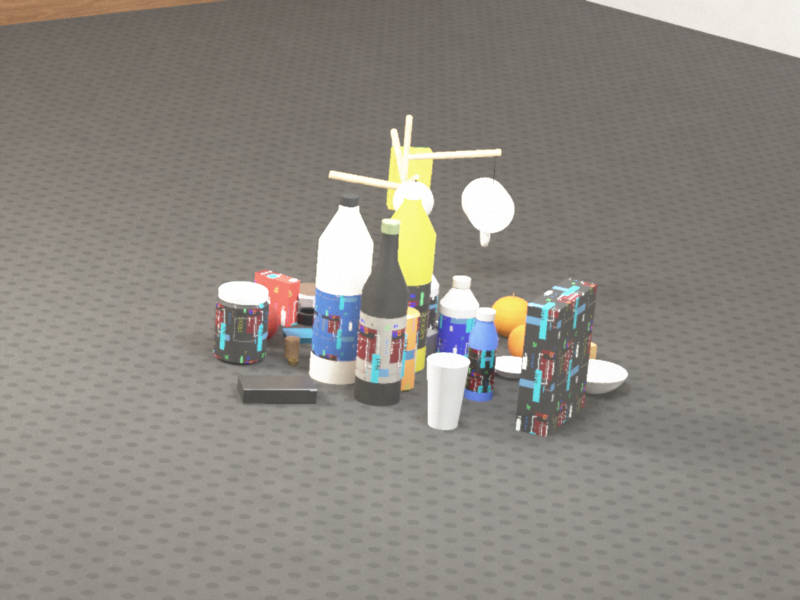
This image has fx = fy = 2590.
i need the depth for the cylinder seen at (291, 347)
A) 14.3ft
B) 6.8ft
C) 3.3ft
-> A
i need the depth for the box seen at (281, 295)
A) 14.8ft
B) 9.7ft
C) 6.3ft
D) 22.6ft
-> A
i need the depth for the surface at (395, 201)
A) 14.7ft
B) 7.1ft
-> A
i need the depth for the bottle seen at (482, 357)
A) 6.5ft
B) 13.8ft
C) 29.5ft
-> B
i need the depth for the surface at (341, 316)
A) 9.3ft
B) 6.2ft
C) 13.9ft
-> C
